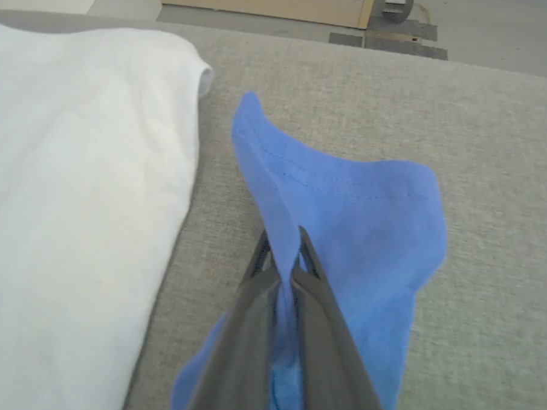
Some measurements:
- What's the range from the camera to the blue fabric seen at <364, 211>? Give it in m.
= 0.122
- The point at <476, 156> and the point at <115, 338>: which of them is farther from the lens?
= point at <476, 156>
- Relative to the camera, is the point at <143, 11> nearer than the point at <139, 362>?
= No
